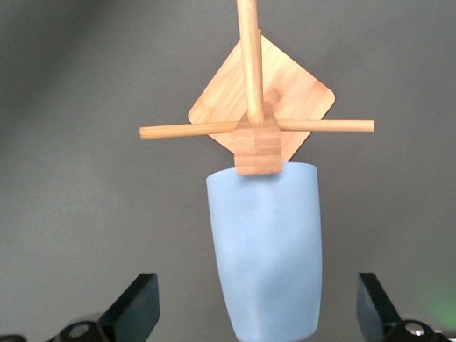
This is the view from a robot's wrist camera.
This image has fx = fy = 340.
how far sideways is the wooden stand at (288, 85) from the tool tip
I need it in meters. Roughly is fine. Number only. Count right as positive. +0.04
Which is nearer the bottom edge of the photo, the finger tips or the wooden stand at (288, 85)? the finger tips
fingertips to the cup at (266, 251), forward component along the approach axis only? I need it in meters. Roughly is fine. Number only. 0.04
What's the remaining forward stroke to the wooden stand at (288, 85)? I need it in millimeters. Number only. 355
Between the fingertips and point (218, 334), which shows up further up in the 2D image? the fingertips
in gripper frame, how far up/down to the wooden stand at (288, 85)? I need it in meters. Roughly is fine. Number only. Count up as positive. +0.14
